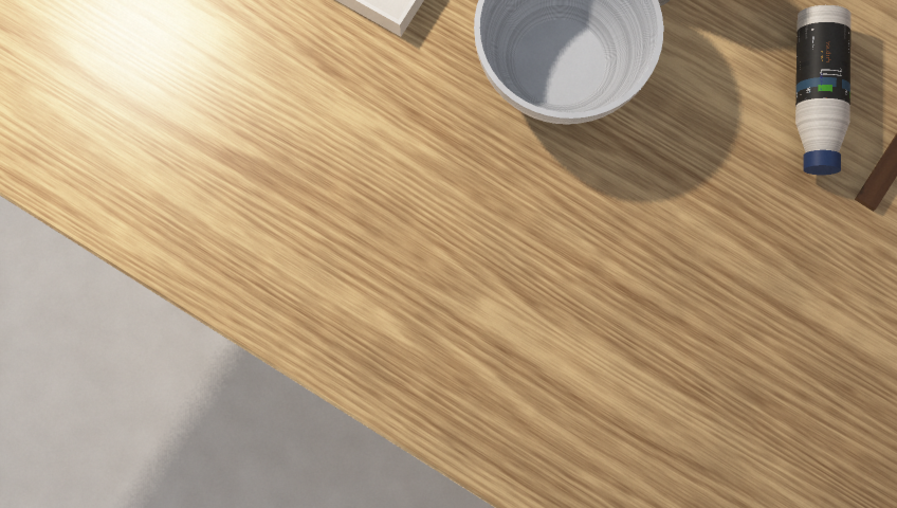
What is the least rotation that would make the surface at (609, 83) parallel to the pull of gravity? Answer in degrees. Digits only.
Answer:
35
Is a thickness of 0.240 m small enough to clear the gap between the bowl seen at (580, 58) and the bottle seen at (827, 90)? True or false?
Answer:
False
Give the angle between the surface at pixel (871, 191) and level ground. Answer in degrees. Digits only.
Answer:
1
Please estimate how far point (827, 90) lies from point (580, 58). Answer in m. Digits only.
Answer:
0.207
